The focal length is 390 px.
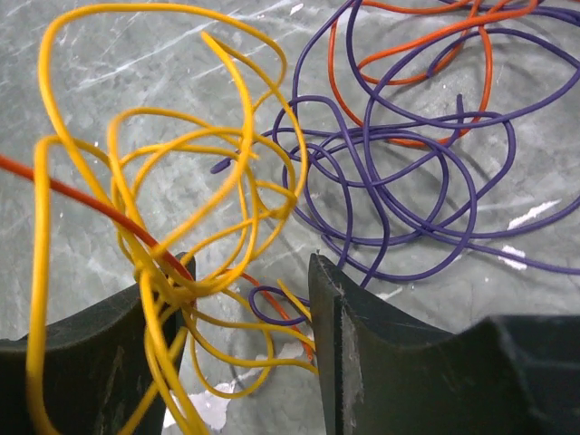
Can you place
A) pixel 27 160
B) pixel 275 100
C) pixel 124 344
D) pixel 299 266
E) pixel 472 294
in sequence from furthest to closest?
pixel 27 160 > pixel 275 100 > pixel 299 266 > pixel 472 294 > pixel 124 344

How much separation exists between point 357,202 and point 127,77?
0.156 meters

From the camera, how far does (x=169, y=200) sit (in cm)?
18.9

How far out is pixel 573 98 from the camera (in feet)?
0.456

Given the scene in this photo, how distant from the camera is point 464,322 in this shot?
13.4cm

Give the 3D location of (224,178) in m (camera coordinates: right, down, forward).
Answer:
(-0.031, -0.018, 0.181)

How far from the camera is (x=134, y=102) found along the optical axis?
21.4 centimetres

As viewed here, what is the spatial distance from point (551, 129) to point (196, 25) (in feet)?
0.572

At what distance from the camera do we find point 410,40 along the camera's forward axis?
16.5 centimetres

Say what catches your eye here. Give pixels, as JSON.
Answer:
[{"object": "purple cable", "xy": [419, 163]}, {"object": "yellow cable", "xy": [146, 145]}]

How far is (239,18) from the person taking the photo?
20.1 centimetres

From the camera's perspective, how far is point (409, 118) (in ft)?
0.495

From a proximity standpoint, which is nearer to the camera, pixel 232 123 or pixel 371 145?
pixel 371 145

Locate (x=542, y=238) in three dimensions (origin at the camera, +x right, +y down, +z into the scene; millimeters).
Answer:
(82, 7, 132)

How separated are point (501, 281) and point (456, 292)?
0.047 feet

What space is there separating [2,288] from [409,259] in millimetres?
224

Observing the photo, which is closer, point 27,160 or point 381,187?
point 381,187

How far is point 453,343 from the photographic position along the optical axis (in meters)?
0.042
